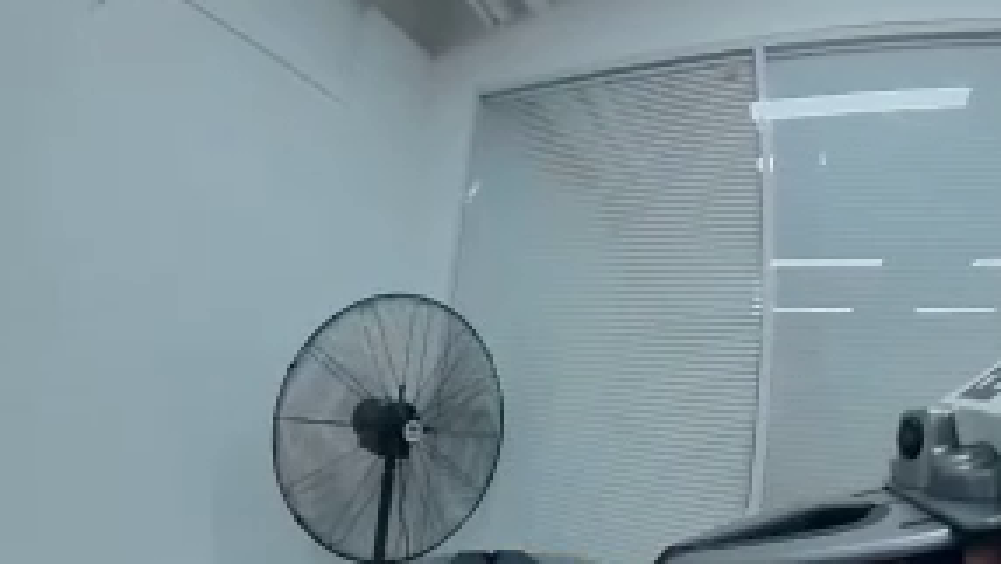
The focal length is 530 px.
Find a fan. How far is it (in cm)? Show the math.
Location: (393, 401)
Endpoints: (346, 554), (430, 301)
Span in the image = sqrt((430 - 346)**2 + (554 - 301)**2) = 267 px
Physical span ~ 80.0 cm
Distance from the camera = focal length * physical span / span in the image = 530 * 80.0 / 267 = 158.8 cm
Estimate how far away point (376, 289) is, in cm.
207.8
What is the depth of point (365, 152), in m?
2.01
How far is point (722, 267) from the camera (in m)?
1.57
